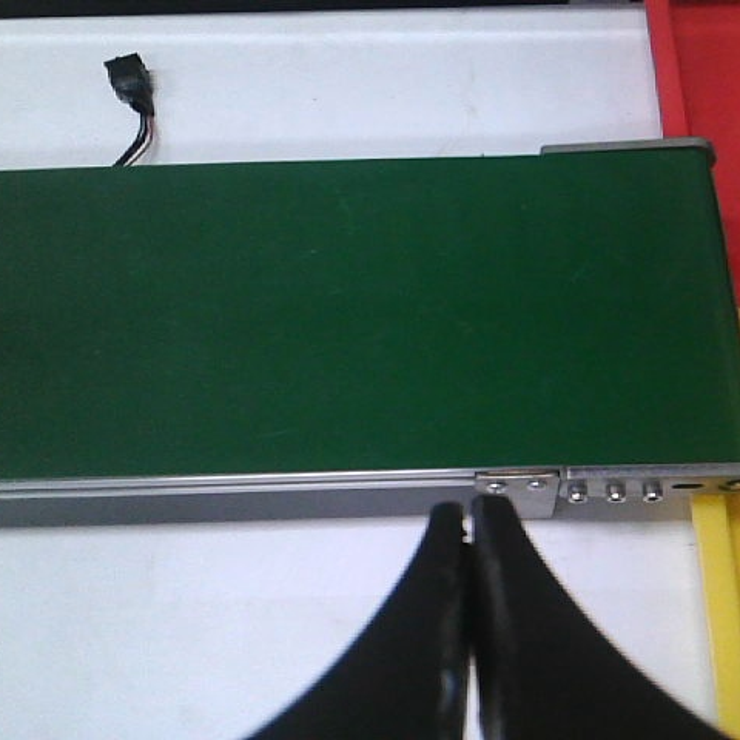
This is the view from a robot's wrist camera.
- Seen from the wrist camera, is moving the small black connector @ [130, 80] toward the red tray @ [737, 60] a move to the right or to the left? Return JSON.
- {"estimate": "right"}
- Does pushing the gripper 20 centimetres ahead make its fingertips undershoot the red tray @ [737, 60]? Return JSON.
- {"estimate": true}
- Considering only up and down in the image, which one takes the gripper away from the small black connector? Return JSON.
- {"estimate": "down"}
- Does moving the gripper forward 50 centimetres result in the fingertips passing the small black connector? Return JSON.
- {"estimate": true}
